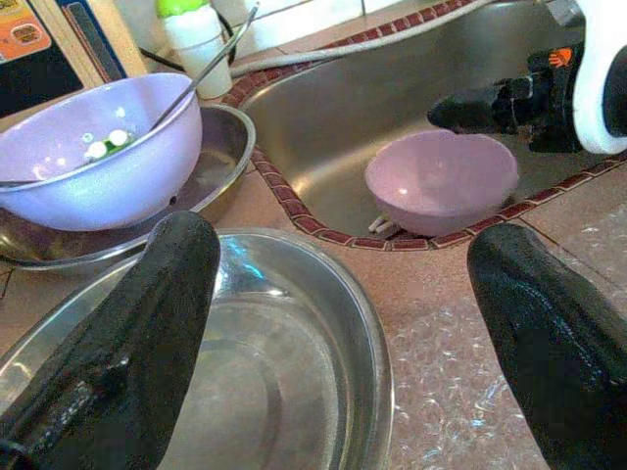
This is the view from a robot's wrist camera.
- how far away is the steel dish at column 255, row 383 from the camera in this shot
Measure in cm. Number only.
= 16.6
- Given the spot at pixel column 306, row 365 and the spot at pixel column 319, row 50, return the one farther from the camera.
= spot at pixel column 319, row 50
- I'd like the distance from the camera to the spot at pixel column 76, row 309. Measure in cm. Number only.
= 18.2
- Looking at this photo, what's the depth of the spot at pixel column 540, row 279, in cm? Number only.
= 7.5
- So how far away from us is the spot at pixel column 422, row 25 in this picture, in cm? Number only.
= 46.4
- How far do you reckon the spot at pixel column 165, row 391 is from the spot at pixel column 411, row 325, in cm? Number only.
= 12.2
